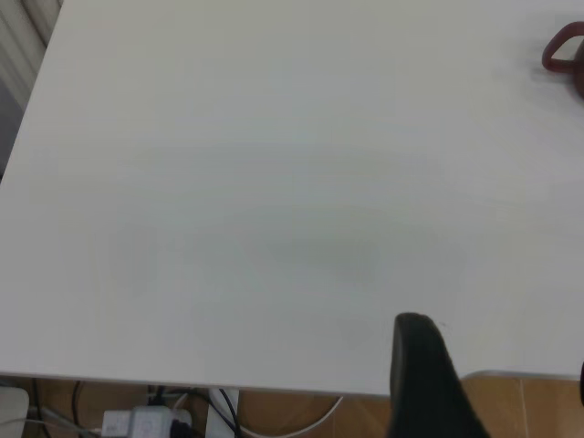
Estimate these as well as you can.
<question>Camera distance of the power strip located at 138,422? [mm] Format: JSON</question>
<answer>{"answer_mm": 1016}</answer>
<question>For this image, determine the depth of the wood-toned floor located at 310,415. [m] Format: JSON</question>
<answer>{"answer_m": 1.138}</answer>
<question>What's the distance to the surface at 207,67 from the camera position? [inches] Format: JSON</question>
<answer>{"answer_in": 23.3}</answer>
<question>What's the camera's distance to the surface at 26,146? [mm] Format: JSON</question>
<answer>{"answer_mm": 551}</answer>
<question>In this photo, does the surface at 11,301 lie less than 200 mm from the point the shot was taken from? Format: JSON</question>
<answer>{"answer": false}</answer>
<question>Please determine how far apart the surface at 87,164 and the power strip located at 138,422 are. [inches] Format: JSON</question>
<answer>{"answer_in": 25.0}</answer>
